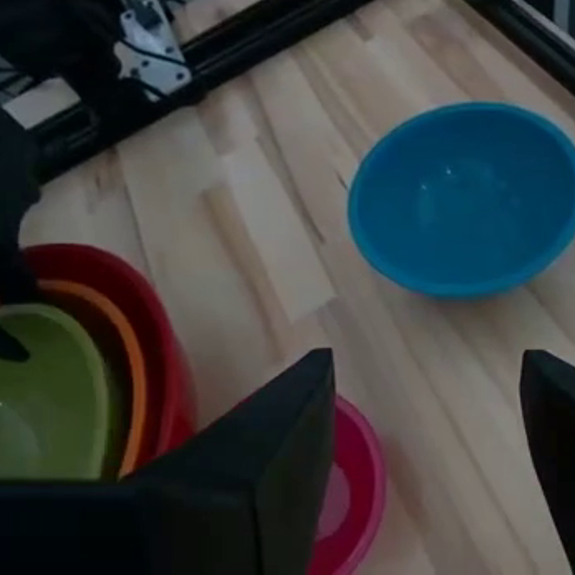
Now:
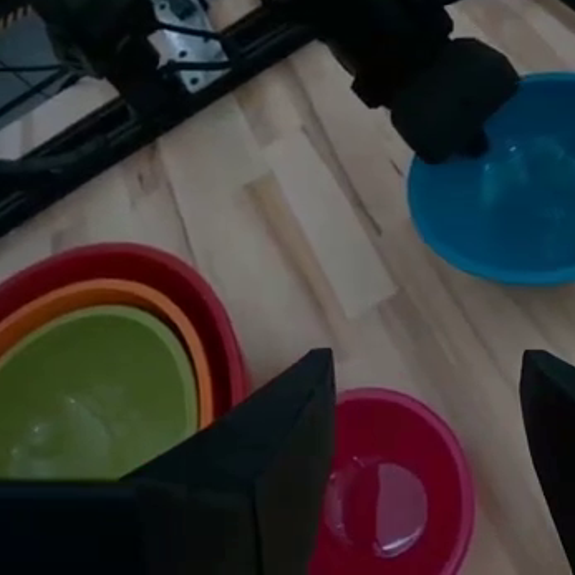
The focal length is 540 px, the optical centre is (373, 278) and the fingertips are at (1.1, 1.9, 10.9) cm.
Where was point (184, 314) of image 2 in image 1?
[125, 314]
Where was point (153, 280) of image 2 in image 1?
[97, 282]
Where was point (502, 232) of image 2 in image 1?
[436, 247]
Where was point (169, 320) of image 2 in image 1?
[107, 322]
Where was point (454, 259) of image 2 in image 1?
[390, 271]
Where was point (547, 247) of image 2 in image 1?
[474, 262]
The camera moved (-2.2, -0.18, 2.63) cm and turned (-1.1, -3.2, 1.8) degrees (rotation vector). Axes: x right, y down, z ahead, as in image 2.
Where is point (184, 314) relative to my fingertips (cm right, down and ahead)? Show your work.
Match in image 1: (125, 314)
Lens distortion: small, but the shift is too small to rely on once the turn is undone
Estimated depth ≈ 31.0 cm
Right of the camera = (x - centre x) × depth / focal length = (184 - 373) × 31.0 / 540 = -10.8 cm
Down from the camera = (y - centre y) × depth / focal length = (314 - 278) × 31.0 / 540 = 2.1 cm
Offset = (right, down, depth) - fingertips = (-10.8, 2.1, 31.0) - (1.1, 1.9, 10.9) = (-11.9, 0.2, 20.1) cm
Between the fingers? no
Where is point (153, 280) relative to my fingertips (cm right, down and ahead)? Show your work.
Match in image 1: (97, 282)
Lens distortion: small, but the shift is too small to rely on once the turn is undone
Estimated depth ≈ 32.9 cm
Right of the camera = (x - centre x) × depth / focal length = (153 - 373) × 32.9 / 540 = -13.4 cm
Down from the camera = (y - centre y) × depth / focal length = (280 - 278) × 32.9 / 540 = 0.1 cm
Offset = (right, down, depth) - fingertips = (-13.4, 0.1, 32.9) - (1.1, 1.9, 10.9) = (-14.5, -1.8, 22.0) cm
Between the fingers? no
